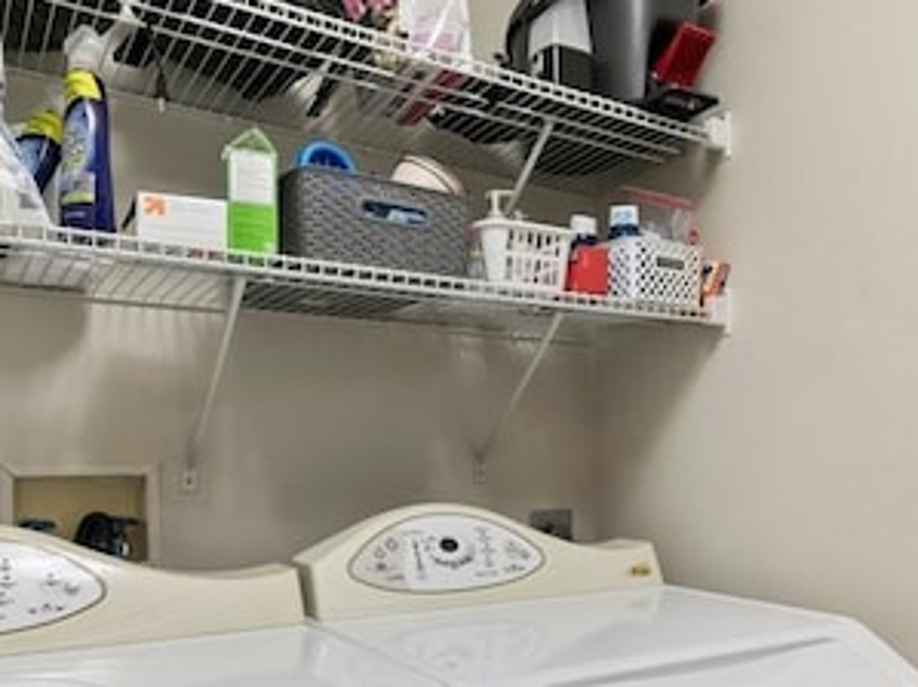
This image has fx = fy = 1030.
Q: In the real world, how long is the cleaning supply bottle seen at column 84, row 139 (feet)?
A: around 0.8 ft
